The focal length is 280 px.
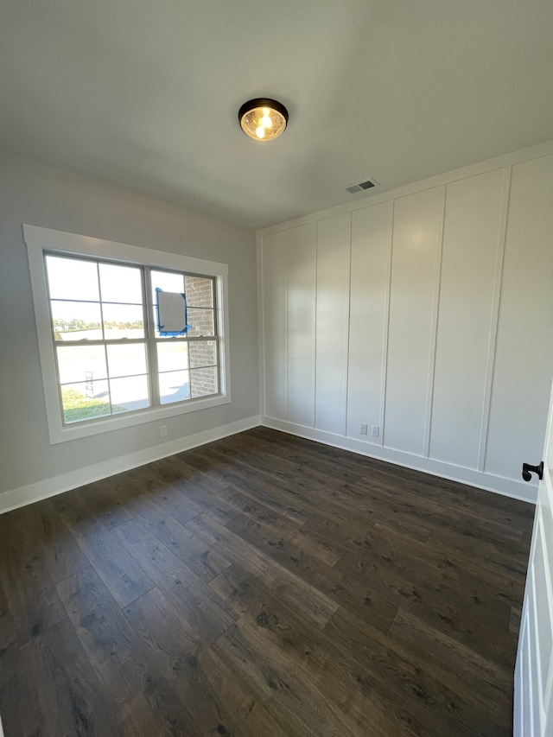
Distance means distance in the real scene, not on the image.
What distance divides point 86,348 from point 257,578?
2390 mm

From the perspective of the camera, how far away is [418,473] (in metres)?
2.74

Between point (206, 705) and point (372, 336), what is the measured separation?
2.83m

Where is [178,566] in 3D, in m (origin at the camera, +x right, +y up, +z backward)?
(-0.59, -1.19, -1.69)

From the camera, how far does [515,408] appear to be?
229cm

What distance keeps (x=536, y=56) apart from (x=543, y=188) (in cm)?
98

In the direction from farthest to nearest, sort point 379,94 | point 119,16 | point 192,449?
1. point 192,449
2. point 379,94
3. point 119,16

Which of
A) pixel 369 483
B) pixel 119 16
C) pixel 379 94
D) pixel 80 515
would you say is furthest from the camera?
pixel 369 483

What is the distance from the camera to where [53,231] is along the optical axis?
7.57 ft

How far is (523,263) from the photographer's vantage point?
2178mm

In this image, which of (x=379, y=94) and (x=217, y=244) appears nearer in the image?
(x=379, y=94)

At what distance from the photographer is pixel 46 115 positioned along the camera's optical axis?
1.74 m

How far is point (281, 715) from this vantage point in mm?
1032

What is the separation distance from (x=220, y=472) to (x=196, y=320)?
71.4 inches

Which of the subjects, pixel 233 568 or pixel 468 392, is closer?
pixel 233 568

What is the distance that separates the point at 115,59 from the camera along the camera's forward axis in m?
1.39

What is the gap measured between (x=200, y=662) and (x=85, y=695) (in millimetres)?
431

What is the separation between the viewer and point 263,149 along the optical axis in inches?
81.4

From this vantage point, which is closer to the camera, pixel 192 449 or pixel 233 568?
pixel 233 568

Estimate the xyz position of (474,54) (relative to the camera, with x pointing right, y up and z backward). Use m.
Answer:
(0.97, 1.53, -1.38)

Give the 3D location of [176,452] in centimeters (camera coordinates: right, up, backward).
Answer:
(-116, -97, -327)

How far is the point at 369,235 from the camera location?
2.91 meters

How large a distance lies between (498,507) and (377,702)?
179 cm
